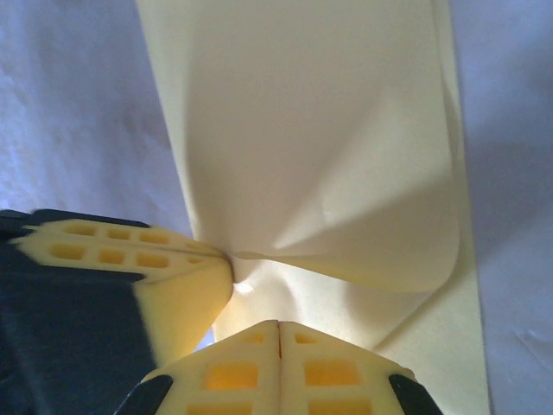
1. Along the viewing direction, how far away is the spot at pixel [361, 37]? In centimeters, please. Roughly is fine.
approximately 7 cm
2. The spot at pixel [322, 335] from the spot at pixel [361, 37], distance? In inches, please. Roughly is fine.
approximately 3 in
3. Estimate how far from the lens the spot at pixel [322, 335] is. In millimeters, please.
approximately 80 mm
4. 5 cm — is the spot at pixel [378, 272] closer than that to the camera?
no
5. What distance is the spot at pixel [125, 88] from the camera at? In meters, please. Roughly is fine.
approximately 0.14 m
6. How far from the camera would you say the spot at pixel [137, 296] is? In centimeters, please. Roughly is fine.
approximately 9 cm
